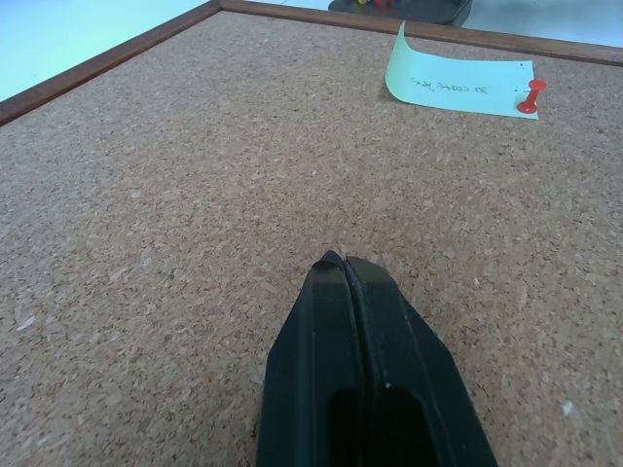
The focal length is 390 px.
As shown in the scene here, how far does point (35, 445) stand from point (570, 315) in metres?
0.128

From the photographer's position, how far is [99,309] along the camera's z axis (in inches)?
4.06

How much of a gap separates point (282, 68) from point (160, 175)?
3.80 inches

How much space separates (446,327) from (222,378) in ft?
0.183

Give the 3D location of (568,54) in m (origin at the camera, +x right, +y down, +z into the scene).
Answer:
(0.131, -0.093, 0.192)

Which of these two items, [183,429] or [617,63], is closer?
[183,429]

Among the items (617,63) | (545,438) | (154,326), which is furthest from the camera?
(617,63)

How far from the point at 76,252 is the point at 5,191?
52 millimetres

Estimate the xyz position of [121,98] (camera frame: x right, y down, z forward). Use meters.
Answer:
(-0.094, -0.068, 0.186)

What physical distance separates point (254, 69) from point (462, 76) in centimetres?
10.5

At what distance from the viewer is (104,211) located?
0.425ft

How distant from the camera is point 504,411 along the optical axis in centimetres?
8.1

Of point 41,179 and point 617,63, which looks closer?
point 41,179

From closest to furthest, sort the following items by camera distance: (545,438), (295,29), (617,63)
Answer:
(545,438) → (617,63) → (295,29)

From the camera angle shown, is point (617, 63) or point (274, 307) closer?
point (274, 307)

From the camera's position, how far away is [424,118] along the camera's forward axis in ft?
0.527

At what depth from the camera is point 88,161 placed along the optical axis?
0.151 metres

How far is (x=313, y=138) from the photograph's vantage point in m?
0.153

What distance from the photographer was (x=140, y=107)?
0.178 meters

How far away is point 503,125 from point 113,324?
158 mm

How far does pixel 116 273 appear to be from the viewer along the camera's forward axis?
11.1cm

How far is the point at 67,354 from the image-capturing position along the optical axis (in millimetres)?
95

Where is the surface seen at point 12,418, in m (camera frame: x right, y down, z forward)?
(-0.067, 0.041, 0.085)
